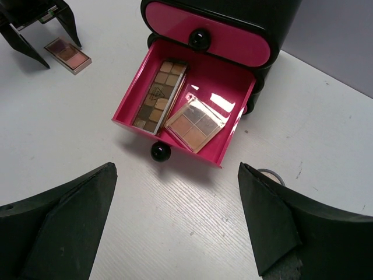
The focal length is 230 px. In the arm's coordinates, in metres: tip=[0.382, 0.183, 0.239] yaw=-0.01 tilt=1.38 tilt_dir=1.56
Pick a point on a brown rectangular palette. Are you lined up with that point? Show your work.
Brown rectangular palette: pixel (160, 93)
Going straight down, the gripper lands at: (181, 223)
Offset right in the picture ~ -0.035 m
Offset up in the picture ~ 0.182 m
Picture right, in the arm's axes = (cos(yaw), sin(yaw)) = (cos(-0.01), sin(-0.01)) = (1.000, -0.010)
Picture up, in the arm's axes = (-sin(yaw), cos(yaw)) = (0.010, 1.000)
Move = offset right * picture right + offset up * picture up = -0.035 * (1.000, -0.010) + 0.182 * (0.010, 1.000) = (-0.033, 0.182) m
Target = tip + move = (0.382, 0.183) + (-0.033, 0.182) = (0.349, 0.365) m
Distance to move = sqrt((-0.033)**2 + 0.182**2) = 0.185 m
Lined up (within 0.02 m)? 0.185 >= 0.02, so no
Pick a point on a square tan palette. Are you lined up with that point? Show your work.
Square tan palette: pixel (197, 123)
Going straight down, the gripper lands at: (181, 223)
Offset right in the picture ~ 0.023 m
Offset up in the picture ~ 0.132 m
Picture right, in the arm's axes = (cos(yaw), sin(yaw)) = (cos(-0.01), sin(-0.01)) = (1.000, -0.010)
Picture up, in the arm's axes = (-sin(yaw), cos(yaw)) = (0.010, 1.000)
Move = offset right * picture right + offset up * picture up = 0.023 * (1.000, -0.010) + 0.132 * (0.010, 1.000) = (0.024, 0.132) m
Target = tip + move = (0.382, 0.183) + (0.024, 0.132) = (0.406, 0.315) m
Distance to move = sqrt(0.024**2 + 0.132**2) = 0.134 m
Lined up (within 0.02 m)? 0.134 >= 0.02, so no
